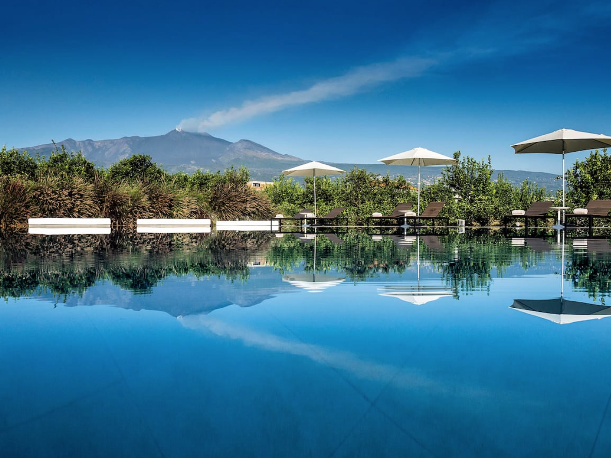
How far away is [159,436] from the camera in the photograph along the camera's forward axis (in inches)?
60.8

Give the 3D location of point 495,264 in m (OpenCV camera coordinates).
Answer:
(2.29, 0.43, 6.24)

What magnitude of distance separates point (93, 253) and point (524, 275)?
18.7 ft

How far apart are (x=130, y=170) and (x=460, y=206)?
1617 centimetres

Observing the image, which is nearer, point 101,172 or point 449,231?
point 449,231

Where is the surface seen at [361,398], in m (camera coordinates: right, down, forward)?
(0.20, 0.61, 1.85)

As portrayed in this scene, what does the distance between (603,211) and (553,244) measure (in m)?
5.65

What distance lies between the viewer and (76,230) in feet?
46.2

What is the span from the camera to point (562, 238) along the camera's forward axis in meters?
11.6

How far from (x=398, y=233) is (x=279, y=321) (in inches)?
448

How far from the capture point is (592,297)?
3.94 metres

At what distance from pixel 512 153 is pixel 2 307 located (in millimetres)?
15242

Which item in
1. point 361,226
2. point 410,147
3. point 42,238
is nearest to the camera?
point 42,238

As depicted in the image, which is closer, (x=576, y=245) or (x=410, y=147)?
(x=576, y=245)

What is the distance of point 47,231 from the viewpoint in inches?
526

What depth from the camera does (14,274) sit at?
5.20 meters

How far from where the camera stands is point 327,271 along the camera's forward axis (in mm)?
5535

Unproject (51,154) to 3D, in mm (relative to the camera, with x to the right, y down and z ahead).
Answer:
(-12218, -3602, 24875)

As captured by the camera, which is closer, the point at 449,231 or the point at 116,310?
the point at 116,310

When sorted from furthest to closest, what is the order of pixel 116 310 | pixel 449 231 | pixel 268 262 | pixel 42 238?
pixel 449 231 → pixel 42 238 → pixel 268 262 → pixel 116 310

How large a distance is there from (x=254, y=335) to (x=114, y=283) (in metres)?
2.35

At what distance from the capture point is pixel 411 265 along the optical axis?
6213mm

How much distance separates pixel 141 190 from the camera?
58.0ft
